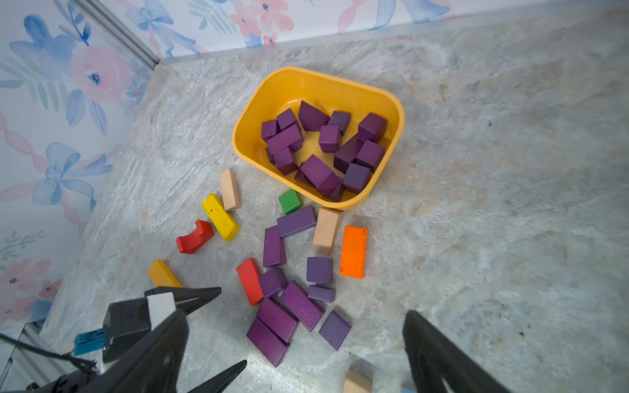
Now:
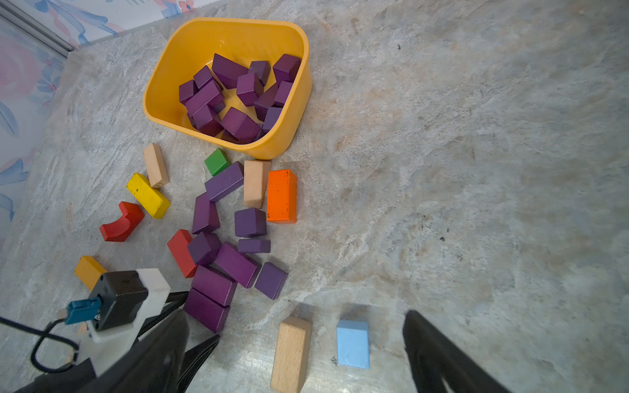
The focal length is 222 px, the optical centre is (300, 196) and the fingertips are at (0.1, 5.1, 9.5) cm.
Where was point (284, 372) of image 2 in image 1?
out of view
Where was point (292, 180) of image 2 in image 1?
[366, 238]
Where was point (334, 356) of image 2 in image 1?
out of view
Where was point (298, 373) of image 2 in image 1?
out of view
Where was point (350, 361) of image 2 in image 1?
out of view
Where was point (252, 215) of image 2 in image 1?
[326, 264]
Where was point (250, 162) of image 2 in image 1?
[326, 211]
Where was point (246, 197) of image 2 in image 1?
[316, 242]
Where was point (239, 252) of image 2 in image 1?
[308, 297]
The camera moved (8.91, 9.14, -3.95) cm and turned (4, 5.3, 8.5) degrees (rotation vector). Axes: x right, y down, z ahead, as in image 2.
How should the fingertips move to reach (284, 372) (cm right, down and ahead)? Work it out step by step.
Match in image 1: out of view, so can't triangulate
Depth: about 23.6 cm
Right of the camera: about -1.6 cm
Down from the camera: about 17.5 cm
From the fingertips = (right, down, depth) - fingertips = (-1.6, 17.5, 23.6) - (0.1, 5.1, 9.5) = (-1.7, 12.4, 14.1) cm
Would closing now pinch that exact spot? no
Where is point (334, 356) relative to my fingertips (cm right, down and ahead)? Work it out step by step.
Match in image 1: out of view, so can't triangulate
Depth: about 25.1 cm
Right of the camera: about 3.9 cm
Down from the camera: about 17.0 cm
From the fingertips = (right, down, depth) - fingertips = (3.9, 17.0, 25.1) - (0.1, 5.1, 9.5) = (3.8, 11.9, 15.6) cm
Would closing now pinch that exact spot? no
